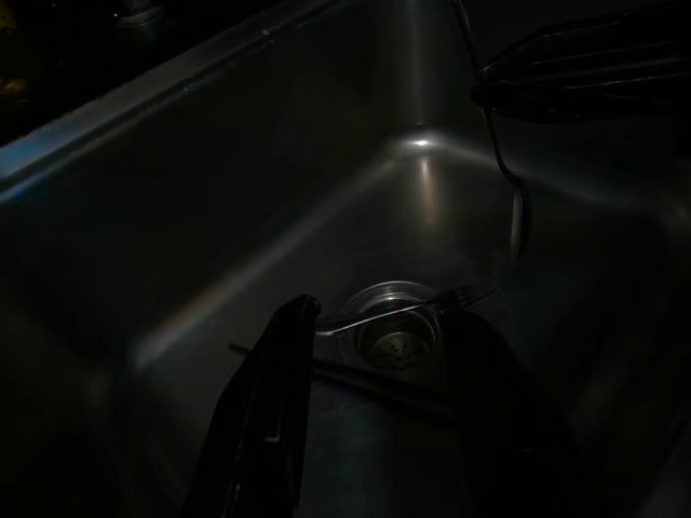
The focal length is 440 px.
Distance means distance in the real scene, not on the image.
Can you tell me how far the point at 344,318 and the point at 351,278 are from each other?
0.142ft

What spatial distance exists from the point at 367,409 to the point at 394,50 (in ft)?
1.105

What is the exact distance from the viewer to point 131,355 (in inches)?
14.79

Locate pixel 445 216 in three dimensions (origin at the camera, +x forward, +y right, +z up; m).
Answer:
(0.462, 0.101, 0.040)

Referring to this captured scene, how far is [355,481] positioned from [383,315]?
0.143 meters

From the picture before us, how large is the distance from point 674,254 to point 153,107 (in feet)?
1.464

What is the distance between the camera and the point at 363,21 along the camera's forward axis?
1.335ft

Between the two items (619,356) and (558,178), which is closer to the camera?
(619,356)

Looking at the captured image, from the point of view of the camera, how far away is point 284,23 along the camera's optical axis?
14.67 inches

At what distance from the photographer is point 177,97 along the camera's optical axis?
0.331m

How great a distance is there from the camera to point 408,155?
49.7 centimetres

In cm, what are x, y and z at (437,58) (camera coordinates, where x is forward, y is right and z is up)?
(43.7, 8.8, 19.5)

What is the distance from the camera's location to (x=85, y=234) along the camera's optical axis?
0.316 m

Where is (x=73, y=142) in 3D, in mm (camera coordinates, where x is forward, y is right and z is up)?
(297, -187, 76)

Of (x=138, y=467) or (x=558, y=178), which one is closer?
(x=138, y=467)

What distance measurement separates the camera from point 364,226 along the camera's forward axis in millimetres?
466

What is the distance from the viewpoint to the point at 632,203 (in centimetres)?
41.2

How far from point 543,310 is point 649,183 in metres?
0.153

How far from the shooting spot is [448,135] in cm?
48.7

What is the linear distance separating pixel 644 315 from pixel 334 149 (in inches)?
12.55

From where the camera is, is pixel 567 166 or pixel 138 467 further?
pixel 567 166
